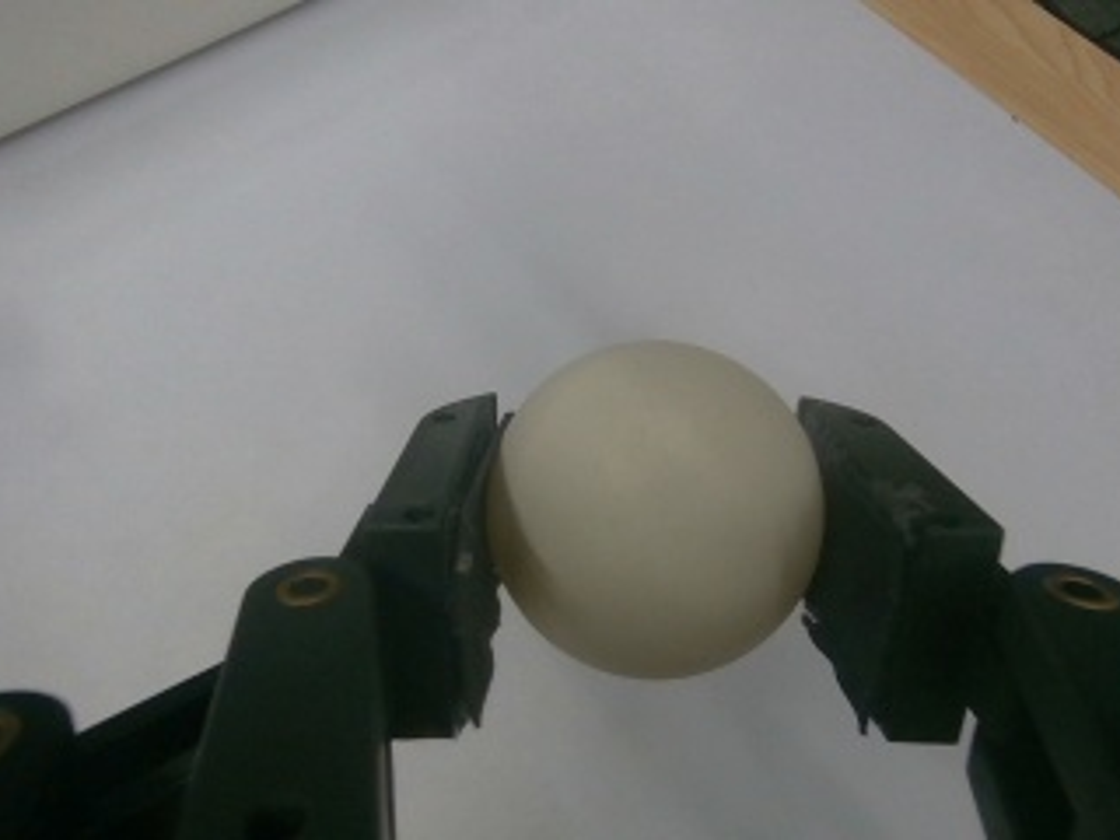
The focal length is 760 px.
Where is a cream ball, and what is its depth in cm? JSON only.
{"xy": [656, 509], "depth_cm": 7.5}
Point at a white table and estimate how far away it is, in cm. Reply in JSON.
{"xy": [180, 351], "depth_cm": 24.9}
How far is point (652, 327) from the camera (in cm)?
26.6
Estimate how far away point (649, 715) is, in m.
0.216
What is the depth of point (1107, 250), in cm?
29.1
